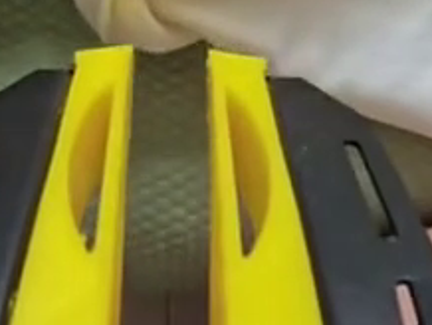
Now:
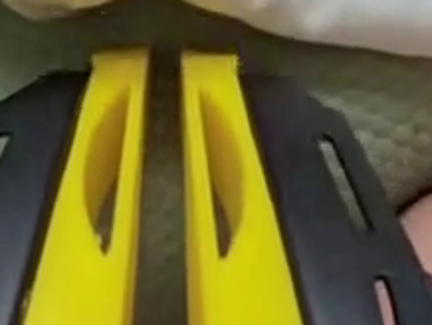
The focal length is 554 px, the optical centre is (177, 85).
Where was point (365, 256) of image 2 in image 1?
moved
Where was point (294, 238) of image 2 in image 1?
moved
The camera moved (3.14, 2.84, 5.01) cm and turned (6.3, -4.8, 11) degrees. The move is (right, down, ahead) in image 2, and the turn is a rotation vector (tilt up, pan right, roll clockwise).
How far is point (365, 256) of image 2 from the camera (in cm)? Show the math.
Match in image 1: it moved, so can't triangulate
Depth by eye ~ 8.0 cm
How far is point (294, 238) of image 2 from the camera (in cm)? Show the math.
Match in image 1: it moved, so can't triangulate
Depth by eye ~ 8.3 cm
